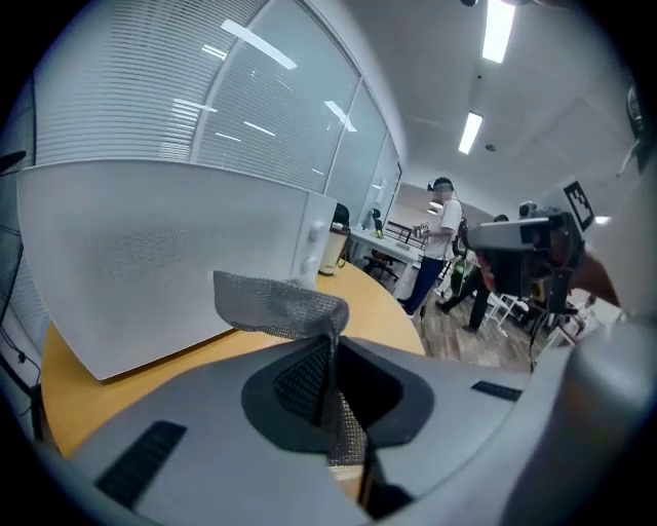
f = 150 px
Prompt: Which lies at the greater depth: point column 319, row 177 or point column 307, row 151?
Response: Point column 319, row 177

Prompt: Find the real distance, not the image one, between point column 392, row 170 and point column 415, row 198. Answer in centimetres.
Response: About 174 cm

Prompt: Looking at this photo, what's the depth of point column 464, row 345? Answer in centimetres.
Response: About 143 cm

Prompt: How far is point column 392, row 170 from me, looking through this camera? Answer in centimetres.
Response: About 288 cm

